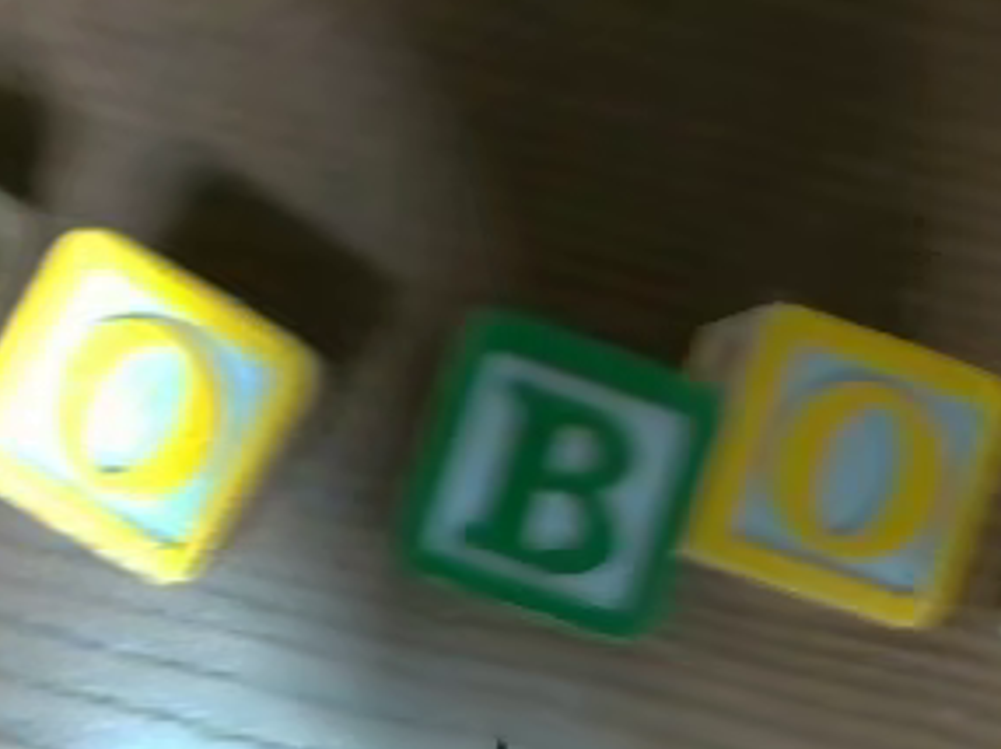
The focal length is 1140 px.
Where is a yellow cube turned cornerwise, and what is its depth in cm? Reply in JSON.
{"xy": [141, 390], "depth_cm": 12.3}
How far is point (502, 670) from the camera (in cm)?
15.6
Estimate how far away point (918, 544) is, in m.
0.125
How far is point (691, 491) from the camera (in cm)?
12.4
